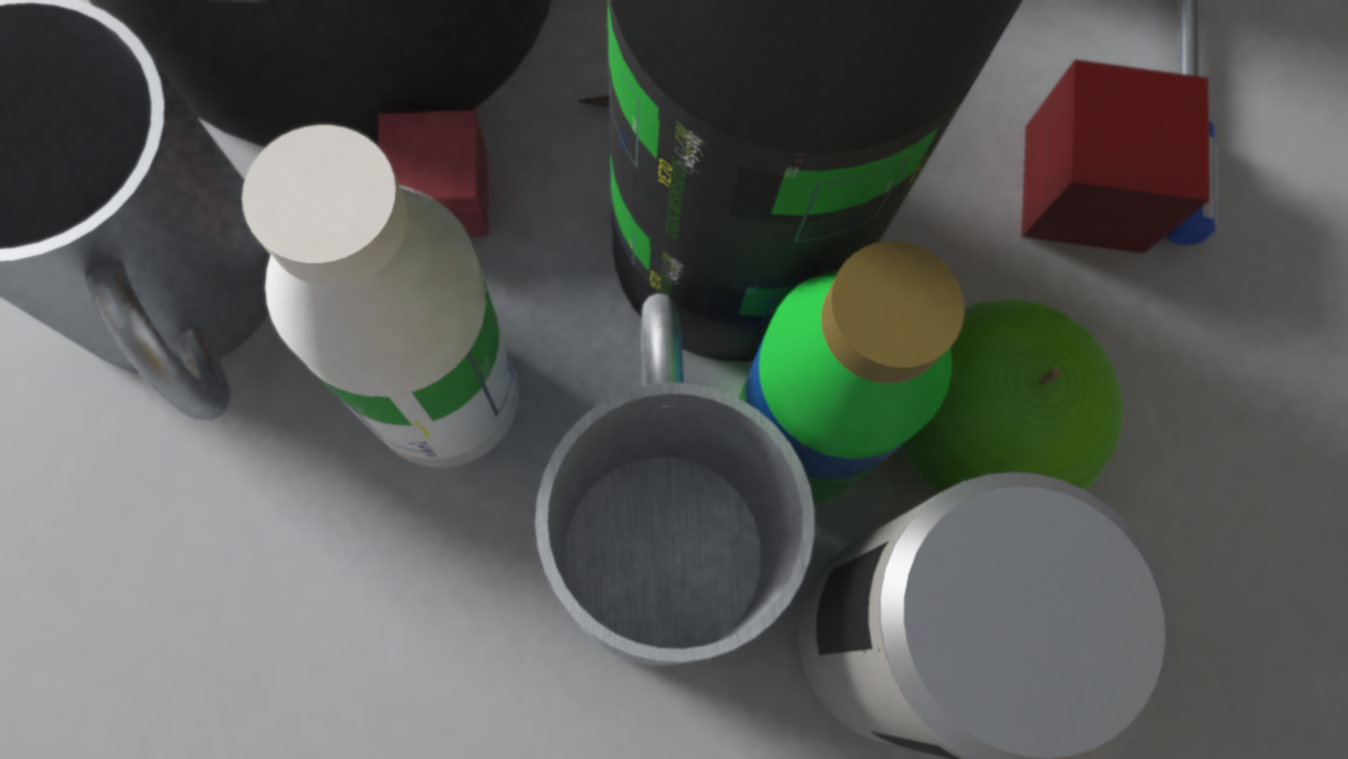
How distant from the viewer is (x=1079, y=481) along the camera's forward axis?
1.047ft

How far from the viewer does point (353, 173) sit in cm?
21.6

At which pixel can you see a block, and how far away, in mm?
[1116, 157], 352 mm

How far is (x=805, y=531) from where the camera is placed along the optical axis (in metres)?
0.272

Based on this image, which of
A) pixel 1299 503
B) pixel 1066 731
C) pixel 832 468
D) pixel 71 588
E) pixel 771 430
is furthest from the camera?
pixel 1299 503

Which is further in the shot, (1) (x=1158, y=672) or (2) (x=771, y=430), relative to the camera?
(2) (x=771, y=430)

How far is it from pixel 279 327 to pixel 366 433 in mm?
113

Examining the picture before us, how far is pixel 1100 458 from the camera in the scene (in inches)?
12.52

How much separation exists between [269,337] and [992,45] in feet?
0.853

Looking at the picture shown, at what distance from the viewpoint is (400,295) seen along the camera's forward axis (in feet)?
0.776

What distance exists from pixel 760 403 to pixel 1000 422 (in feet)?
0.237

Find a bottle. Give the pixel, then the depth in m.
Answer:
(858, 361), 0.241 m

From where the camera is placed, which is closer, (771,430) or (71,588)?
(771,430)

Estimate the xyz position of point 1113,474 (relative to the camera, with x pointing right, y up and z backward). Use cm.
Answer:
(15.2, -3.3, -37.0)

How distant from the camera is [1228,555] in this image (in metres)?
0.365

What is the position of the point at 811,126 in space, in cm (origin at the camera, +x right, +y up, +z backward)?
(2.7, 5.1, -21.5)

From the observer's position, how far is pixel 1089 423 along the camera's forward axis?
31.2 cm

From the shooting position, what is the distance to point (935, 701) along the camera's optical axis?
0.750 ft

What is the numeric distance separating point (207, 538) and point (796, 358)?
209mm
